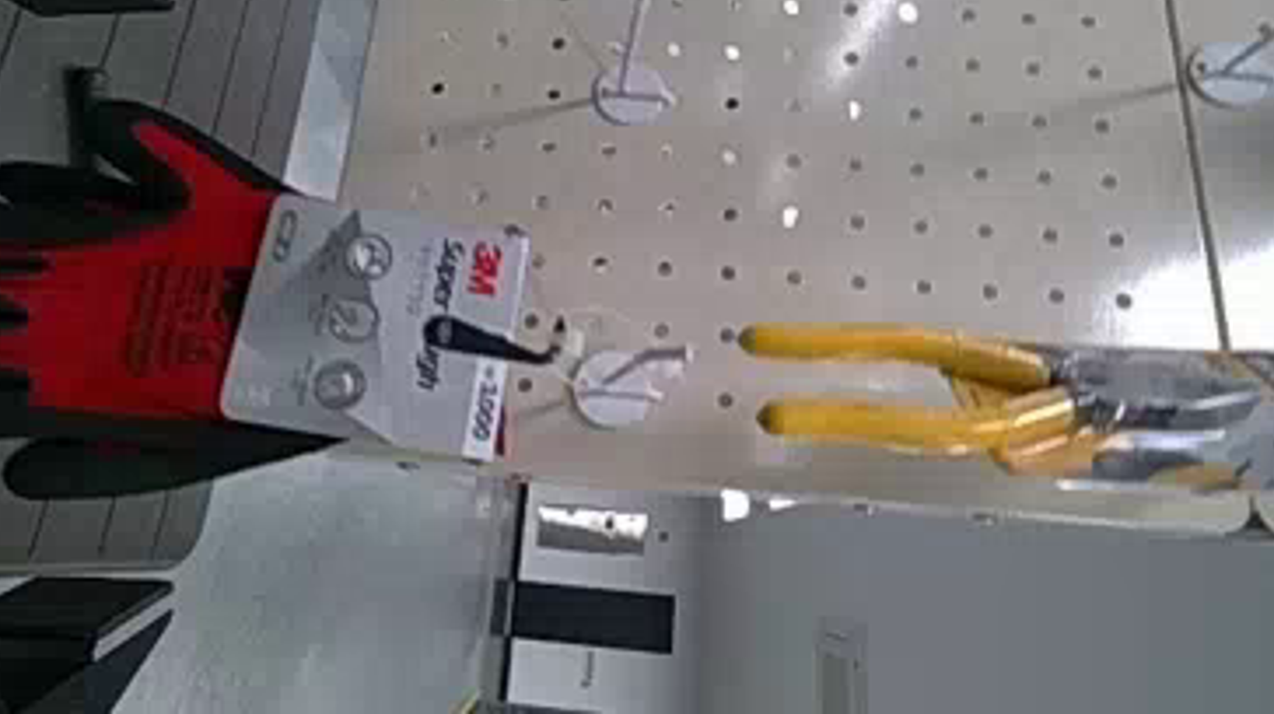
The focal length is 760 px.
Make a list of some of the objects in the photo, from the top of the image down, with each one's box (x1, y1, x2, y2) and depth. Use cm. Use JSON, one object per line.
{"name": "yellow handled pliers", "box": [742, 326, 1260, 462], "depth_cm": 22.8}
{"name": "white pegboard hook", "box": [570, 346, 693, 430], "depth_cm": 32.3}

